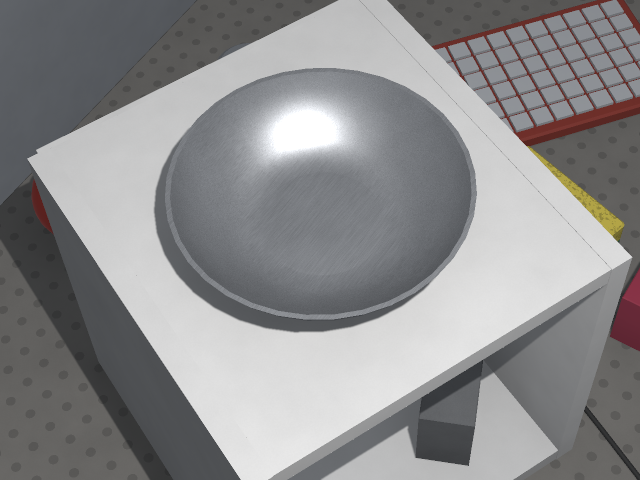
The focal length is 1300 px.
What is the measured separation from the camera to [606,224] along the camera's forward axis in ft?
3.445

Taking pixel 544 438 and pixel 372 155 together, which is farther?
pixel 544 438

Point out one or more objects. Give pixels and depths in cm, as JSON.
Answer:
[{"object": "bowl", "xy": [320, 194], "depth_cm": 78.1}]

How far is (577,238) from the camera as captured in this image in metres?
0.763

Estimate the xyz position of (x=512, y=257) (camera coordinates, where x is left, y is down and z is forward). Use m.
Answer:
(-0.112, 0.010, 0.757)

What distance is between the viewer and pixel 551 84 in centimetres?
115.0

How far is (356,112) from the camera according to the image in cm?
79.3

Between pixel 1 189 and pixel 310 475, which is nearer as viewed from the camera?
pixel 310 475

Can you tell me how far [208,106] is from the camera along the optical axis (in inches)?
32.55

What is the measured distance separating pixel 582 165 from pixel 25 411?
1.669 feet

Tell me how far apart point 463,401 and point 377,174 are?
20.4 centimetres

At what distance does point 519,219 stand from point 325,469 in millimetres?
279

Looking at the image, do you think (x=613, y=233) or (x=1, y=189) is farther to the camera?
(x=1, y=189)

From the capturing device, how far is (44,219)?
3.442 feet

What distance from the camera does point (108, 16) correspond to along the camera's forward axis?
1.414 metres

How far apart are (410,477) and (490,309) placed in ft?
0.819

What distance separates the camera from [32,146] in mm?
1402

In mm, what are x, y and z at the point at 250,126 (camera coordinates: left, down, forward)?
(42, -69, 788)
